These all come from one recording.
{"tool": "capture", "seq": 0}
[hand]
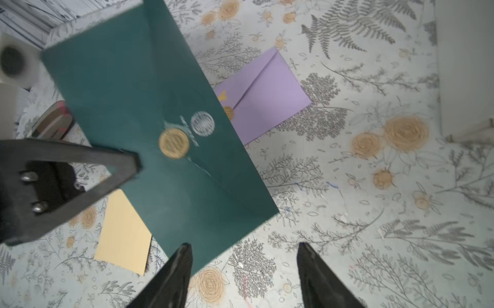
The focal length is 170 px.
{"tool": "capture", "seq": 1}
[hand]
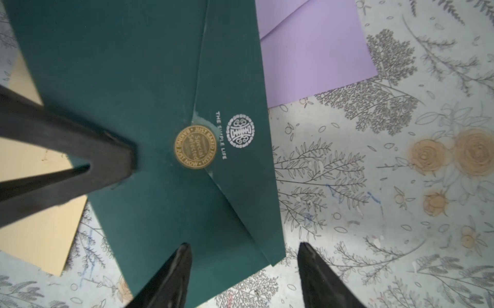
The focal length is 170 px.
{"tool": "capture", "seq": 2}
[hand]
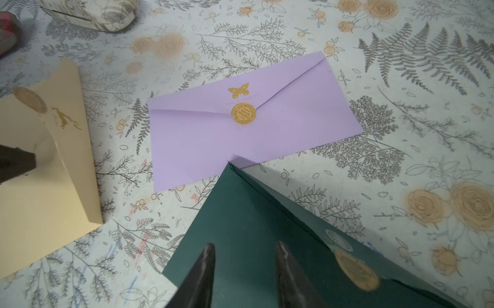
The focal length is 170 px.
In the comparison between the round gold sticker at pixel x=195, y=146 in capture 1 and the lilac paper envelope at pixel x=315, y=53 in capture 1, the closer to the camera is the round gold sticker.
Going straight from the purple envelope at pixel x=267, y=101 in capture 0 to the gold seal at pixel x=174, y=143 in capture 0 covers 15.1 cm.
